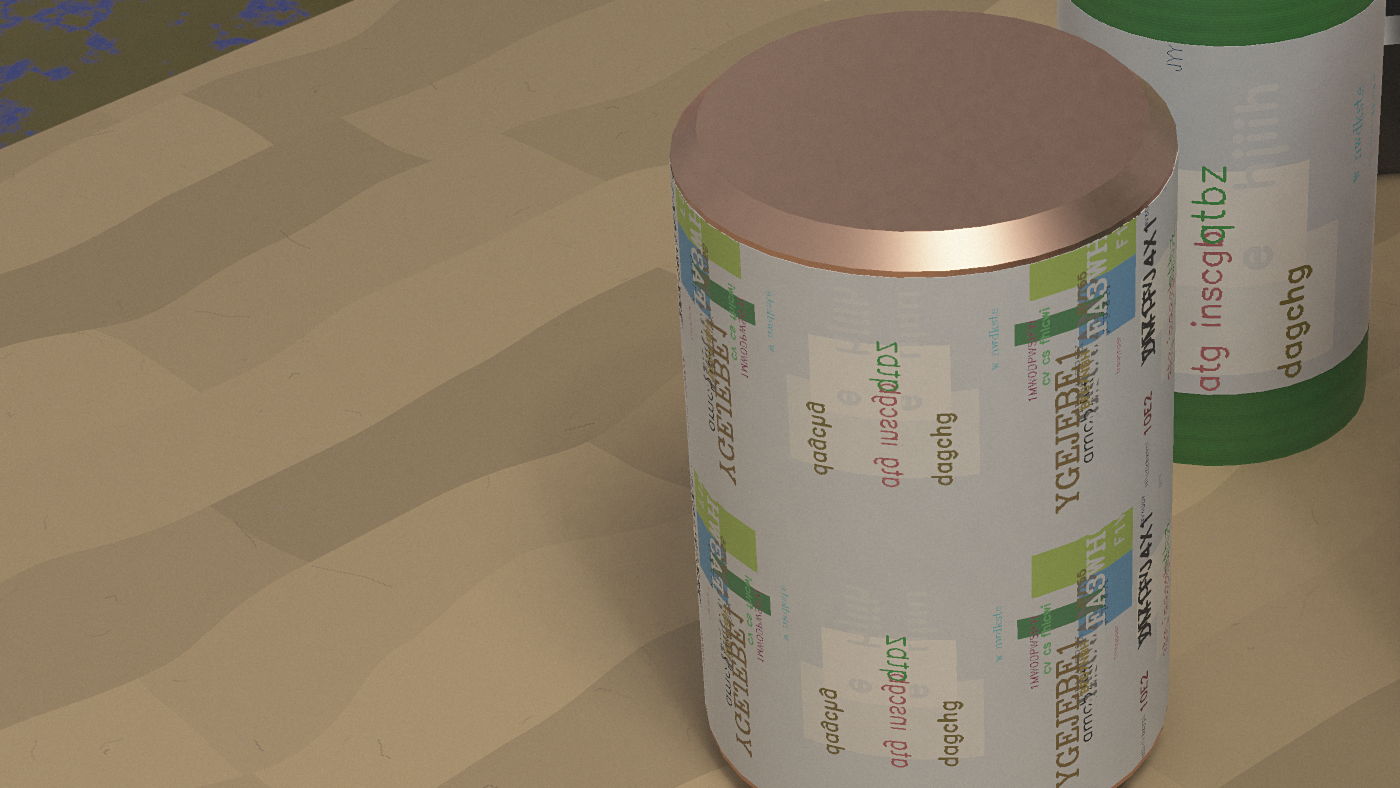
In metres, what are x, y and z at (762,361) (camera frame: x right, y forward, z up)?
(0.009, 0.542, 0.005)

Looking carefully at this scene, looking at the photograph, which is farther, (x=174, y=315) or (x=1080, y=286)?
(x=174, y=315)

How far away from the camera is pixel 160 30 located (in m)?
2.324

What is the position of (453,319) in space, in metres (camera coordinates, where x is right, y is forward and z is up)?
(-0.047, 0.721, 0.014)

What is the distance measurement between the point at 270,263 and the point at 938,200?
0.241 m

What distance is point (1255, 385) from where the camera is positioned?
0.657 metres

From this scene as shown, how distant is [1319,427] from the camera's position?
0.668 m

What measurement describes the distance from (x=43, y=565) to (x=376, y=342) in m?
0.086

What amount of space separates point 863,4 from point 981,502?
0.293 metres

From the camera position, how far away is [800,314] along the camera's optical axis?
0.533 meters

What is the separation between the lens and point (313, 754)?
61.2 cm

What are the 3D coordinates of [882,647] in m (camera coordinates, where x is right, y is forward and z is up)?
(0.027, 0.560, -0.037)

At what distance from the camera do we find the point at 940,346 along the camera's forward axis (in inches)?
20.85

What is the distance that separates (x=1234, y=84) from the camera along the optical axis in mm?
625

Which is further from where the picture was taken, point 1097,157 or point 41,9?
point 41,9

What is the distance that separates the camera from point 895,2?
0.820 metres

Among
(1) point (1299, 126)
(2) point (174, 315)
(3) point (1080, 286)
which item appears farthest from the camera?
(2) point (174, 315)

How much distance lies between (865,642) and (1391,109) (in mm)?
226

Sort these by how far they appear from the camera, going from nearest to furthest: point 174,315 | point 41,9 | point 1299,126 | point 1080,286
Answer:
point 1080,286
point 1299,126
point 174,315
point 41,9

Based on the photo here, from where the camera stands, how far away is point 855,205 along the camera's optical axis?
1.743 feet

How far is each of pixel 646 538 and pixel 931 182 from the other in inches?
5.51

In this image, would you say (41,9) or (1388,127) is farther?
(41,9)

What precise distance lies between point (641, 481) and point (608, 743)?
74mm
